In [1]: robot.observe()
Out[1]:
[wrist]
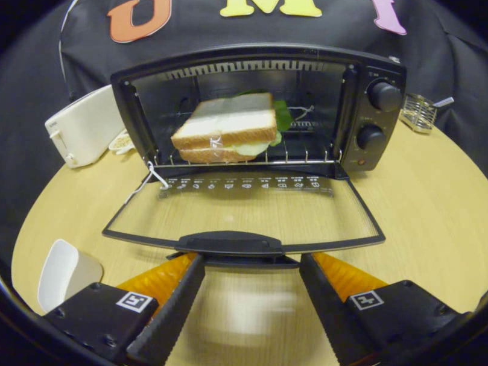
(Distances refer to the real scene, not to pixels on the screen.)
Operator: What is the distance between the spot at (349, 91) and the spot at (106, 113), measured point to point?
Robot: ~492 mm.
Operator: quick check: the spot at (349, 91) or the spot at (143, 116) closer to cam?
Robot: The spot at (349, 91).
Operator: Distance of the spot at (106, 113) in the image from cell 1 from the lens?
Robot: ~351 mm.
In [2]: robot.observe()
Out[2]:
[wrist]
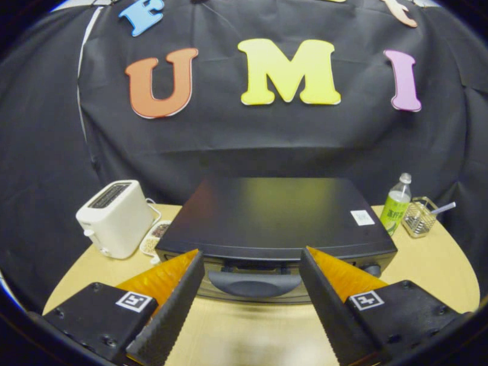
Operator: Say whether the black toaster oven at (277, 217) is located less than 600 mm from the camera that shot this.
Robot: Yes.
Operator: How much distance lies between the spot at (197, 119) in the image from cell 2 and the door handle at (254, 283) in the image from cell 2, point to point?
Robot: ~595 mm.
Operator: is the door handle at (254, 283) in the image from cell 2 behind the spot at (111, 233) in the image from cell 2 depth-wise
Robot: No.
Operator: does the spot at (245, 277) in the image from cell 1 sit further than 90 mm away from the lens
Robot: Yes.
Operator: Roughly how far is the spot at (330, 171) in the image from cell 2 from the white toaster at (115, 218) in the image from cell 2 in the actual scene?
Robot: ~671 mm.
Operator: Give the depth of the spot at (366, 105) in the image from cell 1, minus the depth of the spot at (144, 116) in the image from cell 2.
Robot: -452 mm.
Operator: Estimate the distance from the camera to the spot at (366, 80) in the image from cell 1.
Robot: ~141 mm.
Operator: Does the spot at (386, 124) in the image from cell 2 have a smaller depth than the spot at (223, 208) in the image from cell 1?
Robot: No.
